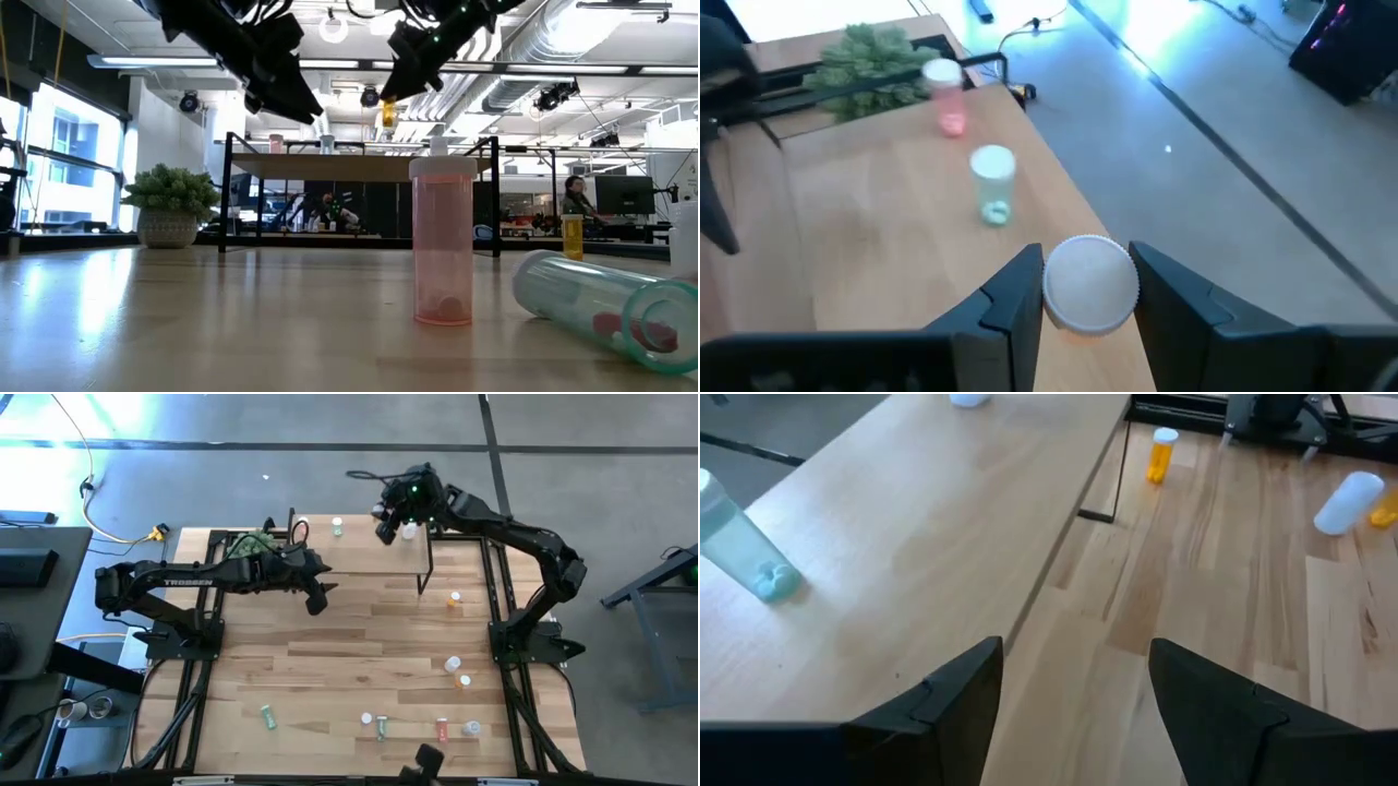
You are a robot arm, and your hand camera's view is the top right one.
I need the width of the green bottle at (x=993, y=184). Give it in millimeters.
Around 23 mm across.
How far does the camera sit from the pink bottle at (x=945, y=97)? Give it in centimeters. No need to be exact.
Depth: 27 cm.
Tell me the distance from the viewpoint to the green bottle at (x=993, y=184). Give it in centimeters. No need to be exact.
Its depth is about 21 cm.
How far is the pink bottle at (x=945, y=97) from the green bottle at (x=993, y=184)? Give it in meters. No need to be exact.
Somewhere around 0.10 m.
